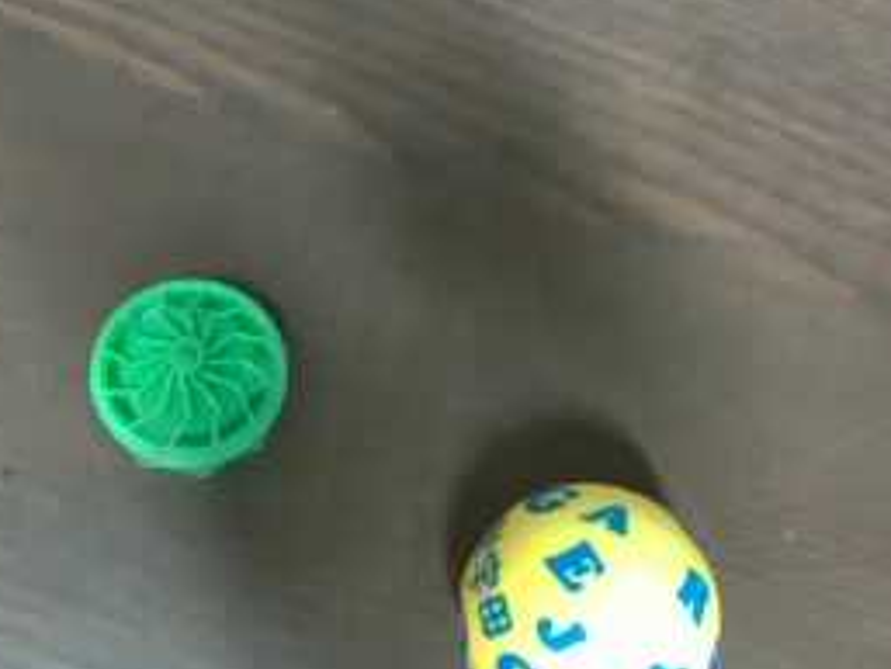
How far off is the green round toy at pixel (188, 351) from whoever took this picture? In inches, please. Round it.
12 in
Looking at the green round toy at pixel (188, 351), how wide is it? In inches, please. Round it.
2 in
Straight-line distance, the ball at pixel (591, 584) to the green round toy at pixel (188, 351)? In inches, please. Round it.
5 in
